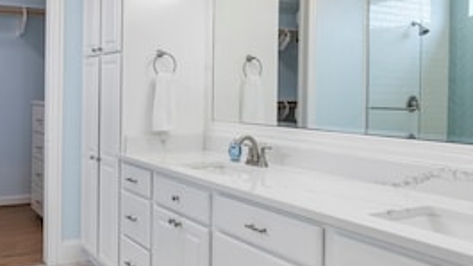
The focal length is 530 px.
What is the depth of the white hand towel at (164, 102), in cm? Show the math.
Edges: (165, 71), (162, 133)
True size ~ 36.9 cm
Apparent size = sqrt((165 - 162)**2 + (133 - 71)**2) = 62 px
Depth = focal length * true size / apparent size = 530 * 36.9 / 62 = 315.4 cm
